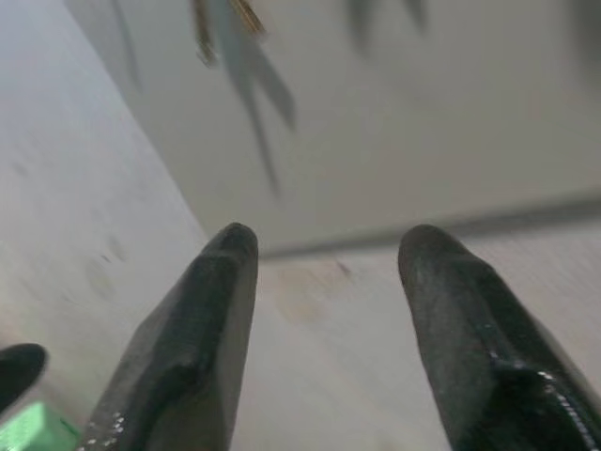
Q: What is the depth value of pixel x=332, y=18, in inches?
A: Maybe 5 inches.
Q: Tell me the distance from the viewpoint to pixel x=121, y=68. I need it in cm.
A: Estimated at 20 centimetres.
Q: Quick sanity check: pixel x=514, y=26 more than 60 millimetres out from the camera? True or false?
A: true
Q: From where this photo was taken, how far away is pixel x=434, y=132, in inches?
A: The depth is 5 inches.
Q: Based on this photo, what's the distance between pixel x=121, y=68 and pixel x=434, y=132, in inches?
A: That's roughly 7 inches.
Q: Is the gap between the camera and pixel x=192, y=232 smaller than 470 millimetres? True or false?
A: true
